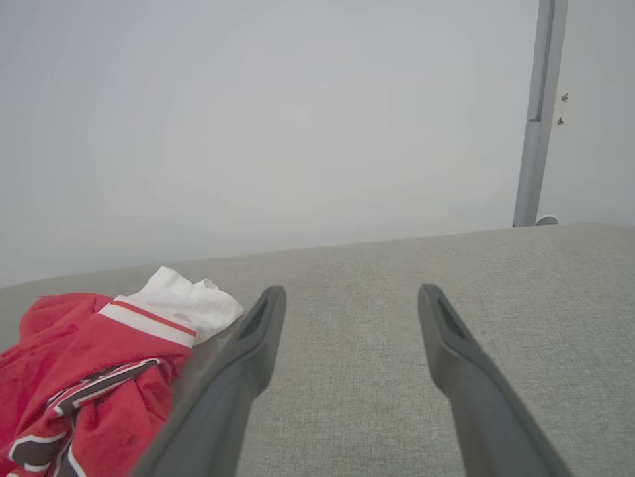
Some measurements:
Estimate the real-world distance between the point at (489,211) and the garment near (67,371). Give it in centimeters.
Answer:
Around 60.3 centimeters, point to point.
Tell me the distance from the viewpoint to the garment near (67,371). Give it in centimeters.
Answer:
Looks like 21.9 centimeters.
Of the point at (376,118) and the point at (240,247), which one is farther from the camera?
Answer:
Probably the point at (240,247).
